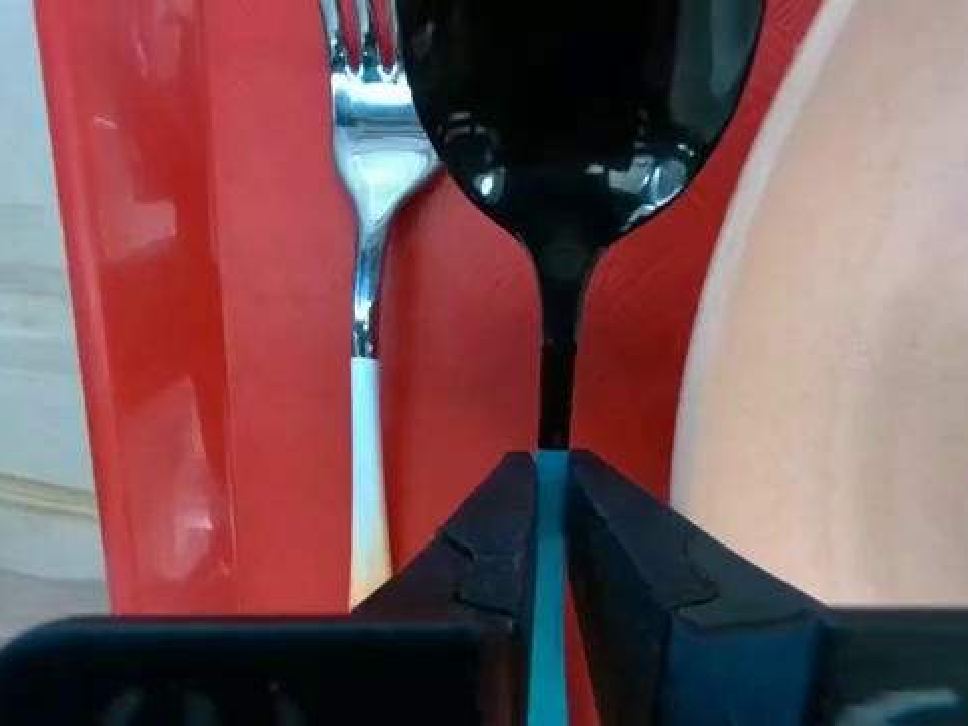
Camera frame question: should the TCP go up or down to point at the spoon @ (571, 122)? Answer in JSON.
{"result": "up"}

